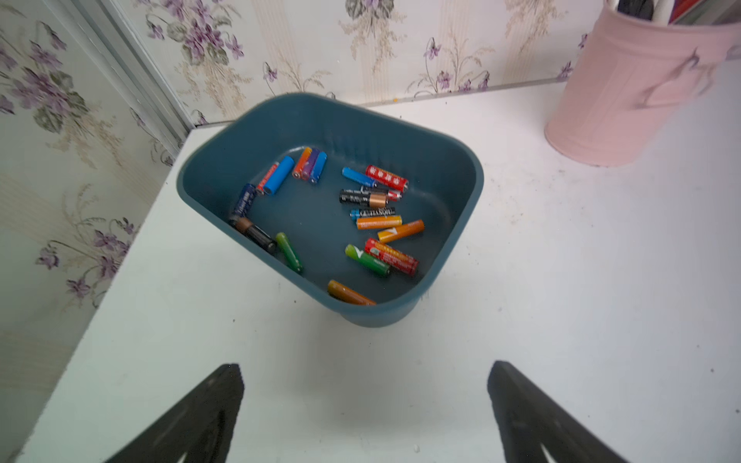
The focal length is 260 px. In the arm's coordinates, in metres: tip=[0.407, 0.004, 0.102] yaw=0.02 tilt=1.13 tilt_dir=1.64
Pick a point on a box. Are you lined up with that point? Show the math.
Box: pixel (361, 120)
Going straight down, the gripper lands at: (383, 405)
Error right in the image: about -0.010 m
Error up in the image: about 0.223 m
Image right, in the arm's axes = (cos(yaw), sin(yaw)) = (cos(0.02), sin(0.02)) = (1.000, 0.020)
Image up, in the arm's axes = (-sin(yaw), cos(yaw)) = (-0.020, 1.000)
Move = error right * image right + error up * image up = -0.010 * (1.000, 0.020) + 0.223 * (-0.020, 1.000) = (-0.014, 0.223) m
Target = tip + move = (0.407, 0.004) + (-0.014, 0.223) = (0.393, 0.227) m
Distance to move = sqrt((-0.014)^2 + 0.223^2) = 0.223 m
Lined up (within 0.02 m)? 0.223 >= 0.02, so no
